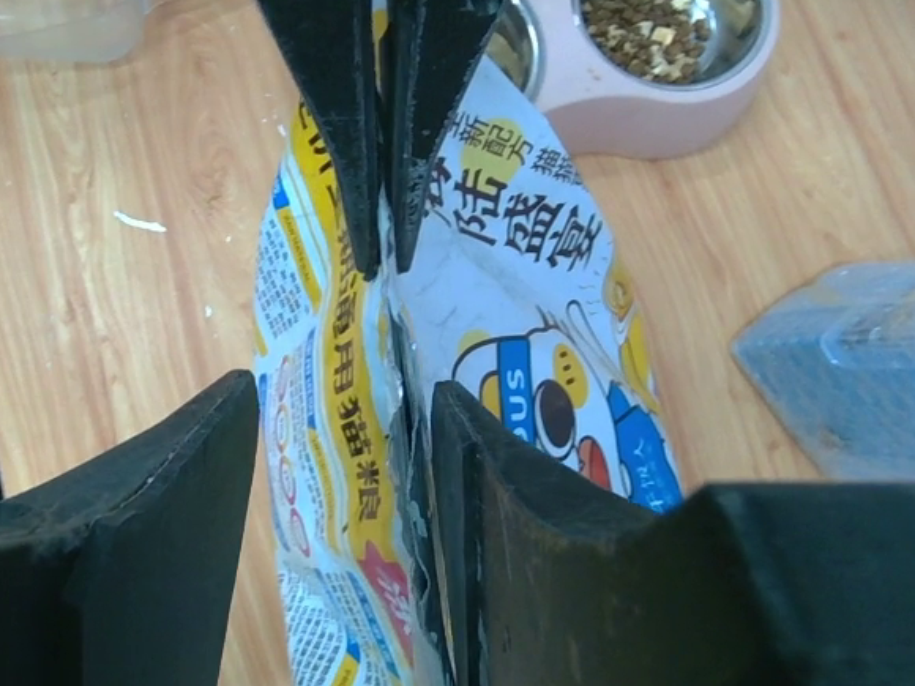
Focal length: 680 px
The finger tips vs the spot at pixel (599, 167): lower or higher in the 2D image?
lower

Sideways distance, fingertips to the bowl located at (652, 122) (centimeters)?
17.8 centimeters right

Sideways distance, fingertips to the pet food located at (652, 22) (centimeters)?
18.8 centimeters right

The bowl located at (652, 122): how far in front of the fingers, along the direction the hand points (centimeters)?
27.2 centimeters

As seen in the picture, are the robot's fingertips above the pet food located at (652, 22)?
no

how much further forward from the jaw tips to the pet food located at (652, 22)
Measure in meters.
0.341 meters

